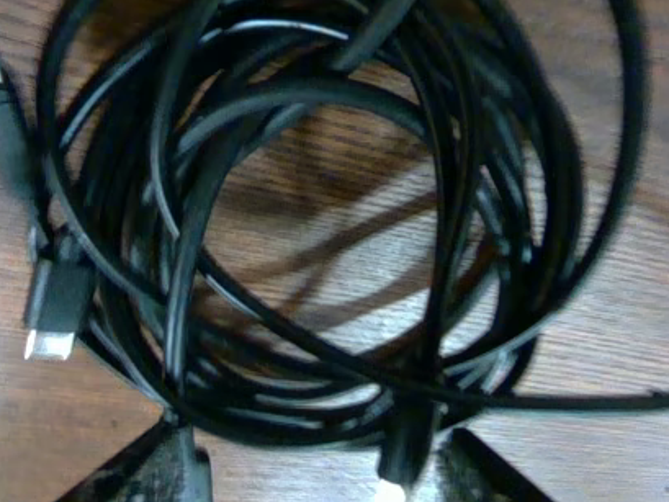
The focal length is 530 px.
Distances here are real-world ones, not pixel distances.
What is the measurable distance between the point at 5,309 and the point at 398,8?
3.96 inches

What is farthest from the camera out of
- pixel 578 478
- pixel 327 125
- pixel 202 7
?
pixel 578 478

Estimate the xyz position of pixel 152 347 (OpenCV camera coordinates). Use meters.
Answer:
(-0.039, 0.021, 0.113)

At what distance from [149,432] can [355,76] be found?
7.1cm

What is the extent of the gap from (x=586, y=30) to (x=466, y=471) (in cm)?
8.0

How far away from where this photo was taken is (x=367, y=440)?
0.126 meters

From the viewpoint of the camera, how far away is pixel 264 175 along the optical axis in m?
0.105

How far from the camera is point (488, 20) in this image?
3.64 inches

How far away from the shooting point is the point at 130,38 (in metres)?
0.087

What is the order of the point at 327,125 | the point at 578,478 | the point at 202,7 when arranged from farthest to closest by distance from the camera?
1. the point at 578,478
2. the point at 327,125
3. the point at 202,7

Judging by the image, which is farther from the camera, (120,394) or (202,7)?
(120,394)

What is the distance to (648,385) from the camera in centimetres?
16.0

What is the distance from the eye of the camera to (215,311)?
0.120m

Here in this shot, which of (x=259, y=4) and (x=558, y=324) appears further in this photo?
(x=558, y=324)

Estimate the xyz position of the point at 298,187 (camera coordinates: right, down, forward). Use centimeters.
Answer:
(-0.7, -1.3, 10.7)

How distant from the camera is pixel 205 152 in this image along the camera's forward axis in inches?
3.50

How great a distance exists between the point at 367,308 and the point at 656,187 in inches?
2.77

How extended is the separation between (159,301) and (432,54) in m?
0.064

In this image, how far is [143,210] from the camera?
0.095 metres

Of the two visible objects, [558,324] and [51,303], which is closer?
[51,303]

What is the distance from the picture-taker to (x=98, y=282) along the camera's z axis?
0.100 m

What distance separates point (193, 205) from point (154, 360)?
0.129ft

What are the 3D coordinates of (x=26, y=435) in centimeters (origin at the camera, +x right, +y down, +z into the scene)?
(-8.1, 4.9, 13.6)
